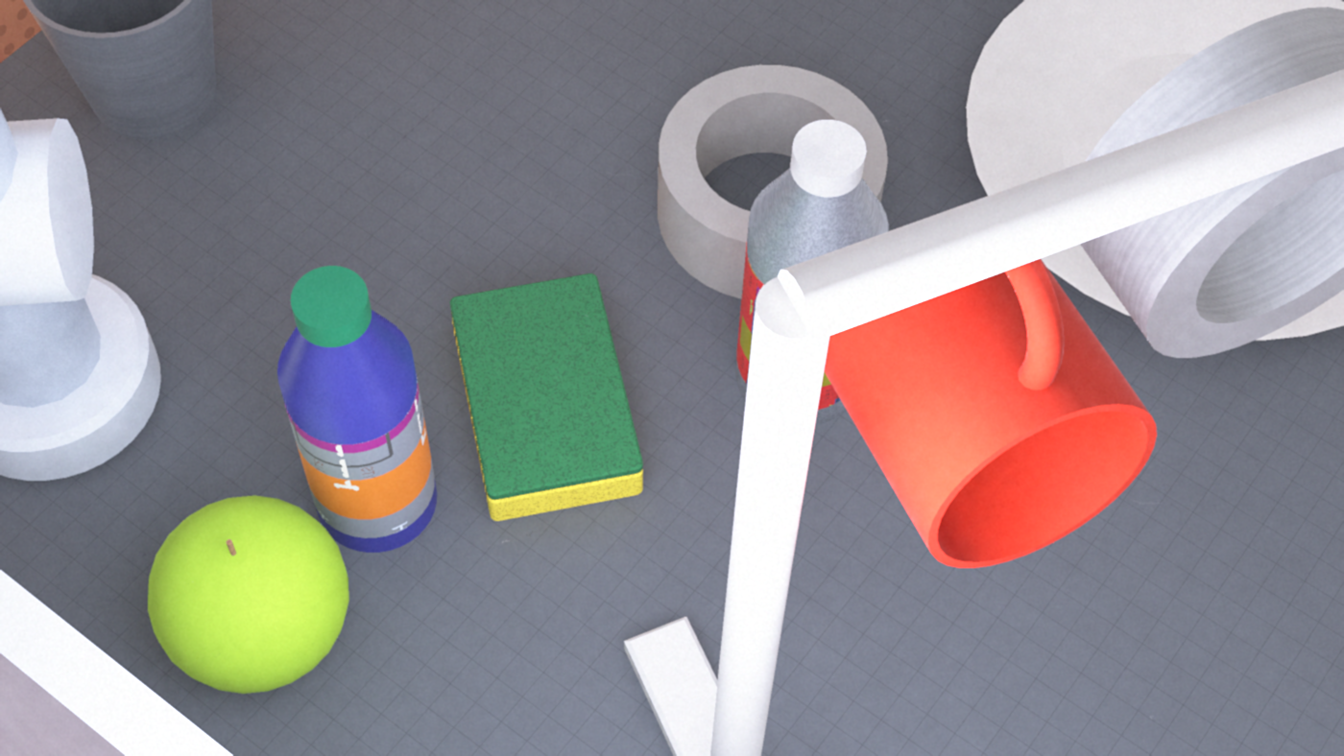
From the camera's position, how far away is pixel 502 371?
90.1 cm

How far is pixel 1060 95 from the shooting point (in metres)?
1.022

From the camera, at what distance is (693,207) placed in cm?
92.7

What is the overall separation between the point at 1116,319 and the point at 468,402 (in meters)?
0.322

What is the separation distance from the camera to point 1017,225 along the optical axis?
1.663 feet

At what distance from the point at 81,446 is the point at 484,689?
0.217 metres

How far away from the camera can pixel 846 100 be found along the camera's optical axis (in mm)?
964

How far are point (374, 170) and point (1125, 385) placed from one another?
529 millimetres

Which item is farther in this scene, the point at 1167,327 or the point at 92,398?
the point at 92,398

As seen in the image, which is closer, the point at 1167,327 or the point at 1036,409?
the point at 1036,409

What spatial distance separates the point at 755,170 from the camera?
100.0 centimetres

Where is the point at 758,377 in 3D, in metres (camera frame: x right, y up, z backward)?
(0.023, 0.000, -0.521)

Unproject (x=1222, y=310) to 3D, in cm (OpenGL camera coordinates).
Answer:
(18.1, 2.2, -63.4)

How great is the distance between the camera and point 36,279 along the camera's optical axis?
78.1 centimetres

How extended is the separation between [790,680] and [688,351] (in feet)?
0.581

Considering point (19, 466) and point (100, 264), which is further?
point (100, 264)

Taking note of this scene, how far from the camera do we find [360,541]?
87.2 centimetres
